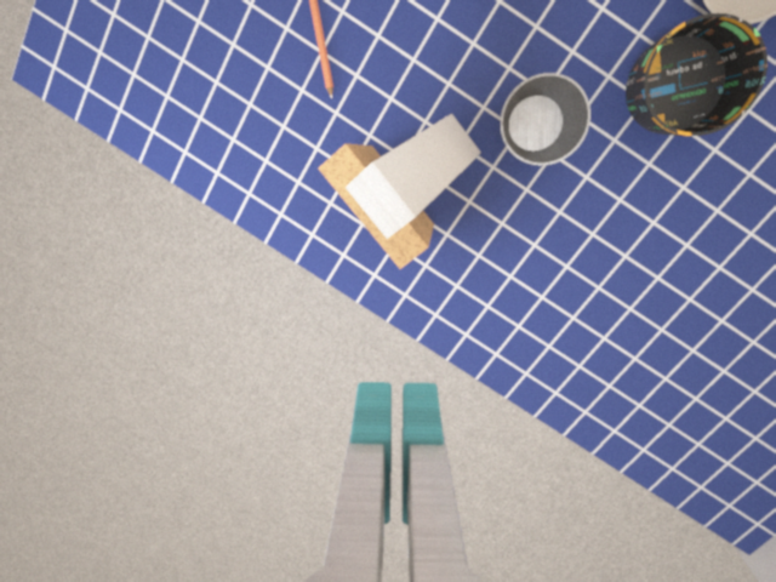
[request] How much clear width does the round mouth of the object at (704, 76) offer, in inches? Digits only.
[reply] 4.1
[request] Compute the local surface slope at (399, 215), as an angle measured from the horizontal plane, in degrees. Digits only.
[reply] 22
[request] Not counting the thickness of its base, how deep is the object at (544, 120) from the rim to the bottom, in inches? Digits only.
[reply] 2.2
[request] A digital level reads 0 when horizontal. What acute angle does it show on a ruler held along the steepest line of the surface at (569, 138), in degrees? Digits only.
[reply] 77
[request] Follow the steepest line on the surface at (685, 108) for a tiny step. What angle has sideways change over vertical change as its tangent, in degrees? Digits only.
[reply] 90
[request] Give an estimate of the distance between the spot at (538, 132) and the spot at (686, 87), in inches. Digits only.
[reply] 6.3
